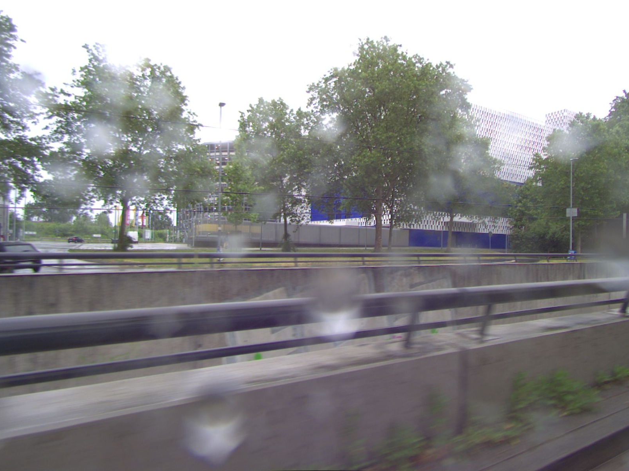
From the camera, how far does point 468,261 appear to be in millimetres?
14444

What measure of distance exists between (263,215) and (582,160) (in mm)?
35593

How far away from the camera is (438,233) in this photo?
227 feet

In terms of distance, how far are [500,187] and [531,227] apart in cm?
1272

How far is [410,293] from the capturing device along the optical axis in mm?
12952

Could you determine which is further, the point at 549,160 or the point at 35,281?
the point at 549,160

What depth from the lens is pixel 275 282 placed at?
34.5 ft

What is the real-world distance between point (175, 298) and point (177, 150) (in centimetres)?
2698

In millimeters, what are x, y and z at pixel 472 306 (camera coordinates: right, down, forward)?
(5990, 2580, 14499)

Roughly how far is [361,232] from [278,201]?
79.0ft

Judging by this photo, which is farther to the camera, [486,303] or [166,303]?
[486,303]

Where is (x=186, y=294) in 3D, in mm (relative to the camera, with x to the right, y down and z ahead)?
(-3051, 1357, 9311)

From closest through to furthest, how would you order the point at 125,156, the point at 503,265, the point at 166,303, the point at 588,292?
the point at 166,303
the point at 503,265
the point at 588,292
the point at 125,156

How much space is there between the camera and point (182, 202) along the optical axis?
39026 mm

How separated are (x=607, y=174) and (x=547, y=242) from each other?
16.7m

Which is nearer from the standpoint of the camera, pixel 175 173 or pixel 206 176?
pixel 175 173

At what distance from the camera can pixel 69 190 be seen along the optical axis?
102 feet

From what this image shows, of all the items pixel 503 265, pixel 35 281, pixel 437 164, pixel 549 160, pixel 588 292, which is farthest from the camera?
pixel 549 160

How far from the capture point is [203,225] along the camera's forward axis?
4849cm

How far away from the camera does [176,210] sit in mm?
39425

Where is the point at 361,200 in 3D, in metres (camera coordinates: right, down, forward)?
(4.93, -3.53, 40.50)

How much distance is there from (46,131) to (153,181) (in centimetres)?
1137

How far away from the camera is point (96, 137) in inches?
1113
